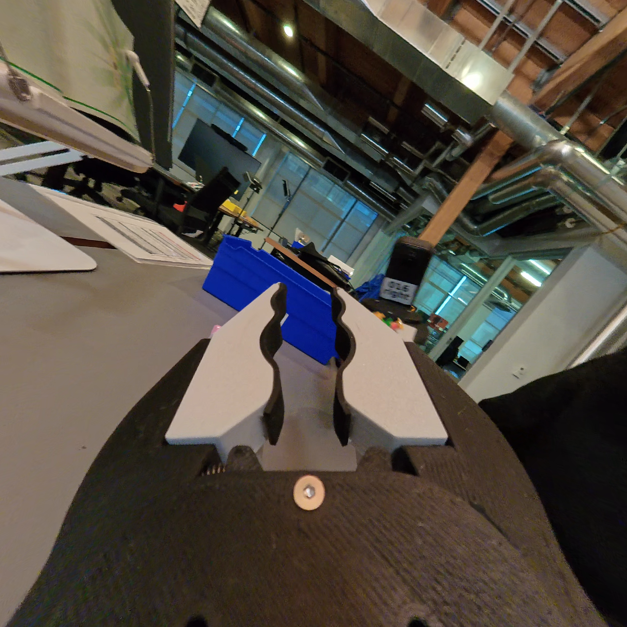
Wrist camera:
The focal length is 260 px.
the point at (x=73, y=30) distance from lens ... 6.9 in.
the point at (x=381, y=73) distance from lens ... 133.4 in.
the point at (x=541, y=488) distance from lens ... 11.7 in.
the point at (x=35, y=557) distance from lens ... 4.0 in.
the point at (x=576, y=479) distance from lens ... 10.9 in.
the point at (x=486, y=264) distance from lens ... 186.0 in.
